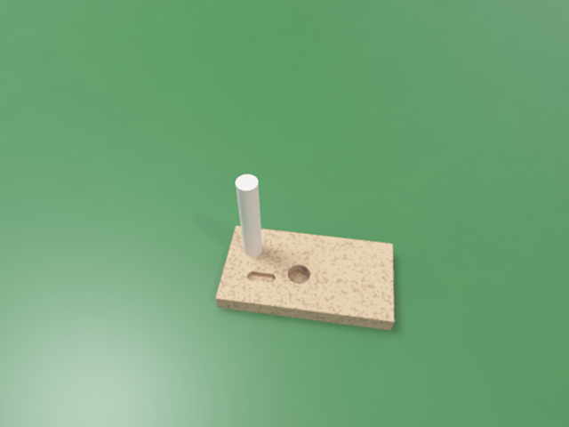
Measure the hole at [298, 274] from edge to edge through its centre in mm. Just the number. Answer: 16
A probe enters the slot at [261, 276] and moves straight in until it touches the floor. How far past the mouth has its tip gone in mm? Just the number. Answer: 5
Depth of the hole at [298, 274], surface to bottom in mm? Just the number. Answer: 11
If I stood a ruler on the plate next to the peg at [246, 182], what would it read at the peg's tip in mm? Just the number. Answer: 67
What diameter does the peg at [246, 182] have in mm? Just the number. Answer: 13
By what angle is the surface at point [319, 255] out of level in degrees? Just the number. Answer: 0
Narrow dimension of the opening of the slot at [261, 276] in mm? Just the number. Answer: 7
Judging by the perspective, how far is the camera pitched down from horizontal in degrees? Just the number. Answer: 49
